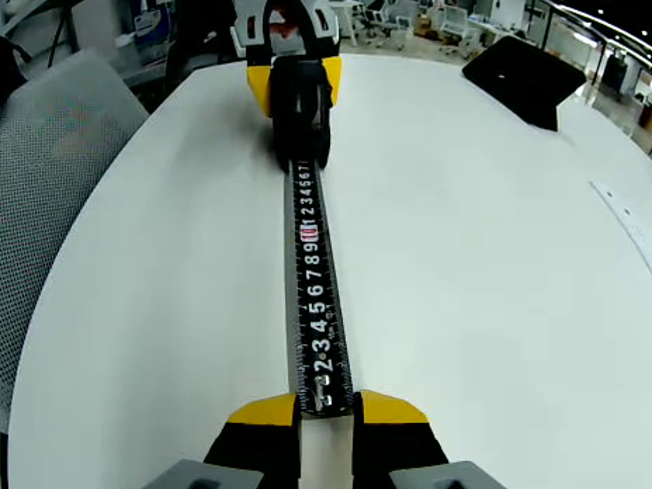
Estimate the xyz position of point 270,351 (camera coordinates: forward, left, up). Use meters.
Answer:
(0.142, 0.028, -0.054)

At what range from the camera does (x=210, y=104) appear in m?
0.346

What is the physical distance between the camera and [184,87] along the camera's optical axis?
16.27 inches

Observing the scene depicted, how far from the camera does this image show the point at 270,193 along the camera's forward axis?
0.219 meters

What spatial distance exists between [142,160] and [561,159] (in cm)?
50.1

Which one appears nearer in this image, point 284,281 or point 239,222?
point 284,281

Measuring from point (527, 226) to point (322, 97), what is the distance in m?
0.194

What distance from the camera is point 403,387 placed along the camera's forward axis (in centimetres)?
13.1

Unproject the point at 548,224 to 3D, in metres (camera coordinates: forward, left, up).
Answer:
(0.209, -0.196, 0.018)

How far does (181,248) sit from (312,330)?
0.360 ft

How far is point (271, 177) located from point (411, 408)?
19.5 cm

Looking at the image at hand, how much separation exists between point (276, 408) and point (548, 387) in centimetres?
15.4

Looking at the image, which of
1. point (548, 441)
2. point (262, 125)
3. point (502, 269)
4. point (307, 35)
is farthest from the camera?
point (262, 125)

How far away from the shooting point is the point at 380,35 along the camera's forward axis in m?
3.148

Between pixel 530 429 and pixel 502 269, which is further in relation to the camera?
pixel 502 269

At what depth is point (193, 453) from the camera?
0.105 metres

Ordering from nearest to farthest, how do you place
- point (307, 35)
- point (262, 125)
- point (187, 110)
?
point (307, 35) < point (262, 125) < point (187, 110)

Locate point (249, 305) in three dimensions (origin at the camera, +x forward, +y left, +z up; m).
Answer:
(0.158, 0.042, -0.034)

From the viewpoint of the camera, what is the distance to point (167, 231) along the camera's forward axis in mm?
193

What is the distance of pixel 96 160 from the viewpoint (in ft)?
0.895

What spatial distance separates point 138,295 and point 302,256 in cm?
10.8

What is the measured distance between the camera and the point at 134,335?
141 millimetres

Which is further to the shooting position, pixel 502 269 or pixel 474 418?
pixel 502 269
